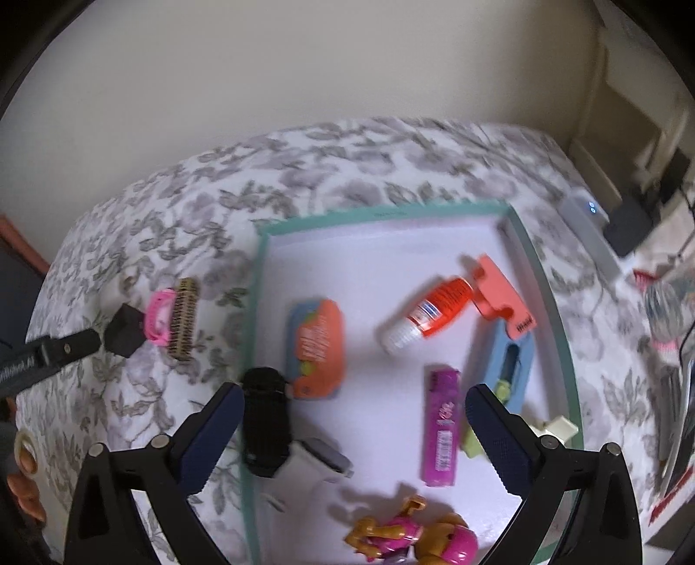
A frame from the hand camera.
The z-distance from the camera to the spot at pixel 552,197 is 9.5 in.
The distance between the camera and the spot at pixel 285,447 comes out to 5.7 in.
Relative to the camera, the spot at pixel 557,219 sits at a depth of 9.0 in.
